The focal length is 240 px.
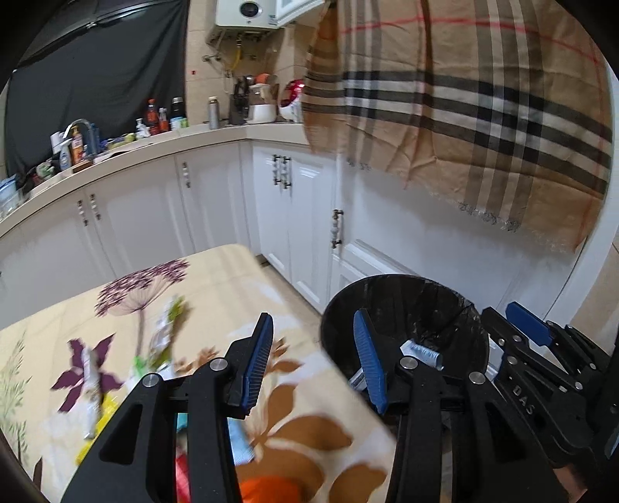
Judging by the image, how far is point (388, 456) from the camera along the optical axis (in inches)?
4.97

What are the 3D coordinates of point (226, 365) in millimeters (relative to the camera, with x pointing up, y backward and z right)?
(-38, -76, -31)

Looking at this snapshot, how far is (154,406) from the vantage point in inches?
2.01

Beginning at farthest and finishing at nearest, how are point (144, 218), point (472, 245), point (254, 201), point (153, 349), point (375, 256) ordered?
point (254, 201), point (144, 218), point (375, 256), point (472, 245), point (153, 349)

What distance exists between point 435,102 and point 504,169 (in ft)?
0.486

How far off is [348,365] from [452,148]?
0.399 m

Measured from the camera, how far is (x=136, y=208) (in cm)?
78.6

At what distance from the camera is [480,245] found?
1.136ft

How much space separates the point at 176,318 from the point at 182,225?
877 mm

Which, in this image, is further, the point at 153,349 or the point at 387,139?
the point at 387,139

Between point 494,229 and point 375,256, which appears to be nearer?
point 494,229

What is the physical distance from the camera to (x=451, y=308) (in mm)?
382

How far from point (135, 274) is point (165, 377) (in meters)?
0.218

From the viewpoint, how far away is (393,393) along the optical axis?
0.216ft

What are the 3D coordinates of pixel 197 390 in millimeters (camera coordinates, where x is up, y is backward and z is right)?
(-42, -61, -37)

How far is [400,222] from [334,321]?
0.265 metres

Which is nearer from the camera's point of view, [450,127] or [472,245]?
[450,127]

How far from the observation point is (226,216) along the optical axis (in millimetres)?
1088

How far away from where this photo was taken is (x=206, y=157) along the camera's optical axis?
885mm

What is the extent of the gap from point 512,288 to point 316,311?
849mm

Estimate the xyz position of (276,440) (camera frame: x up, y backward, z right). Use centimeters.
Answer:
(-13.8, -14.1, -2.8)

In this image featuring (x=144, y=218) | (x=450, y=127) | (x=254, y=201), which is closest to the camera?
(x=450, y=127)

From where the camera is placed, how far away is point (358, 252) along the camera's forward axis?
63.9cm
